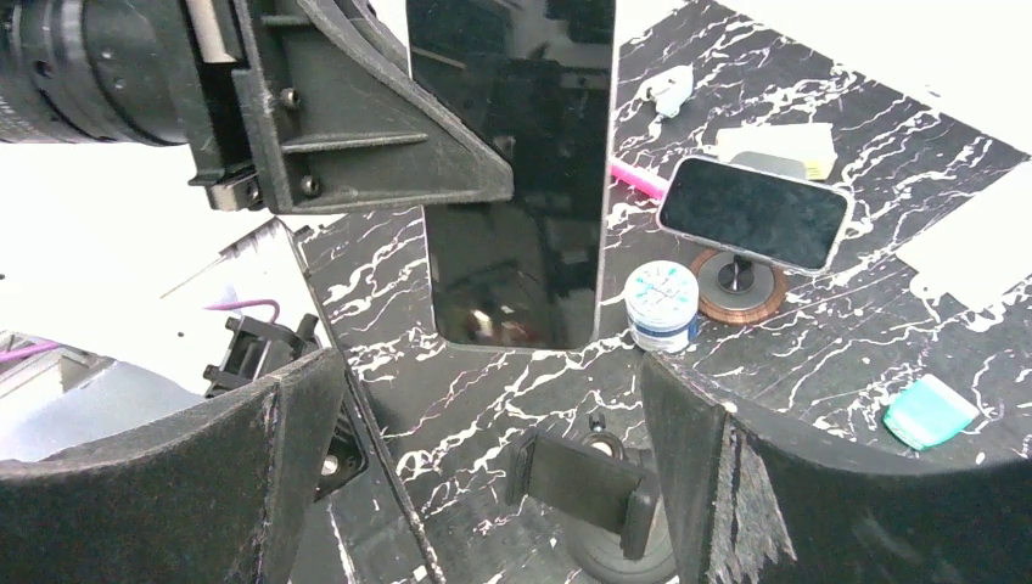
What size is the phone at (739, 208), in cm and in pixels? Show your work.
Real size ≈ 14.5 cm
Opposite edges: (669, 189), (841, 236)
Apparent size = √((841 − 669)² + (236 − 189)²) = 178 px
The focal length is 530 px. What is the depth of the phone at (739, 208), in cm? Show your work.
Depth = focal length × real size / apparent size = 530 × 14.5 / 178 = 43.2 cm
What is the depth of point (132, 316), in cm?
41.9
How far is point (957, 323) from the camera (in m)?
0.458
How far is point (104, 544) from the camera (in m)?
0.063
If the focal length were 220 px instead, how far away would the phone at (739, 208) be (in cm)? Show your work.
Depth = focal length × real size / apparent size = 220 × 14.5 / 178 = 17.9 cm
